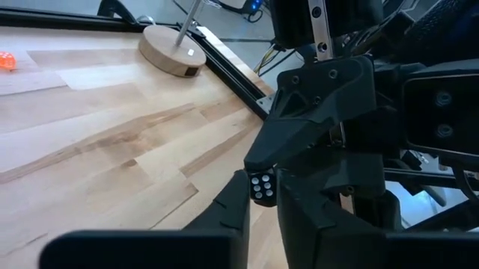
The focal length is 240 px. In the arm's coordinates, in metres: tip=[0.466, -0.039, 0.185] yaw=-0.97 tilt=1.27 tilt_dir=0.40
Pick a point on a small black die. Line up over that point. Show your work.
Small black die: pixel (262, 186)
Where the gripper would land: (264, 178)
Error right in the picture: about -0.001 m
Error up in the picture: about -0.004 m
Picture right, in the arm's axes = (cos(yaw), sin(yaw)) = (cos(-0.97), sin(-0.97)) = (0.565, -0.825)
Picture up, in the arm's axes = (-sin(yaw), cos(yaw)) = (0.825, 0.565)
Move = error right * picture right + error up * picture up = -0.001 * (0.565, -0.825) + (-0.004) * (0.825, 0.565) = (-0.004, -0.001) m
Target = tip + move = (0.466, -0.039) + (-0.004, -0.001) = (0.462, -0.040) m
Length of the move = sqrt((-0.004)^2 + (-0.001)^2) = 0.004 m
Lined up already (within 0.02 m)? 0.004 < 0.02, so yes
